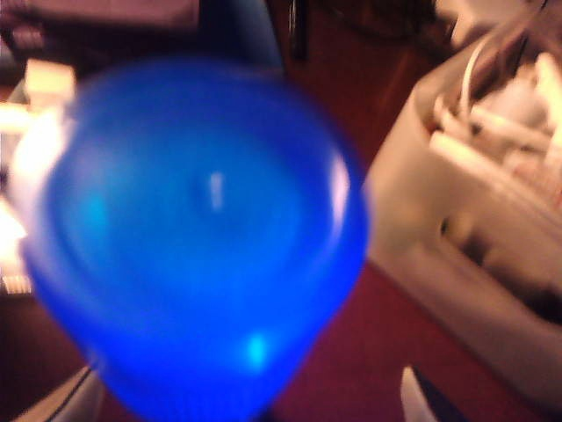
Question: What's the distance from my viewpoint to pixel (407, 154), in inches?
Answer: 6 inches.

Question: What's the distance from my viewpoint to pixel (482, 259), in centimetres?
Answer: 17 centimetres.

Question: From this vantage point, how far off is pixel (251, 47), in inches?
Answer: 11 inches.

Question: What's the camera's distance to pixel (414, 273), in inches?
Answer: 8 inches.

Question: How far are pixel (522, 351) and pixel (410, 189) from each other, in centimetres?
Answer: 9 centimetres.

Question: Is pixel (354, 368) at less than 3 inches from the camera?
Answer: Nope.

